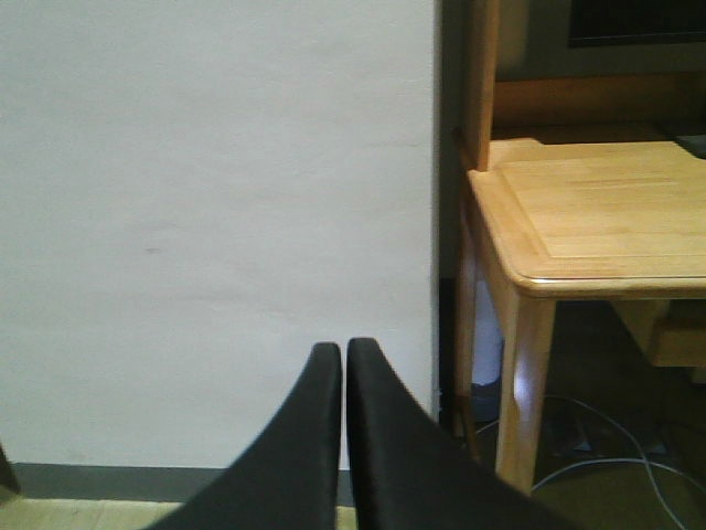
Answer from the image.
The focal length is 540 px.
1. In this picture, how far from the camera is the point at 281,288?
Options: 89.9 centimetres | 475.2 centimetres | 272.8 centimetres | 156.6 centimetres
89.9 centimetres
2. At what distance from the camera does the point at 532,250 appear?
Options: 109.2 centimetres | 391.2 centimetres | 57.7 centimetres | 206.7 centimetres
57.7 centimetres
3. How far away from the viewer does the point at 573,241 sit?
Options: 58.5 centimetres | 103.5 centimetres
58.5 centimetres
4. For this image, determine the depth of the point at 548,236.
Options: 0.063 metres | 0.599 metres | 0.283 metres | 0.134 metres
0.599 metres
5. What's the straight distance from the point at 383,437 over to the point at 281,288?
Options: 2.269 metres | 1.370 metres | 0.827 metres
0.827 metres
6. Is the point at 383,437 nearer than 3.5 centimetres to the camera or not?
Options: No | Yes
No
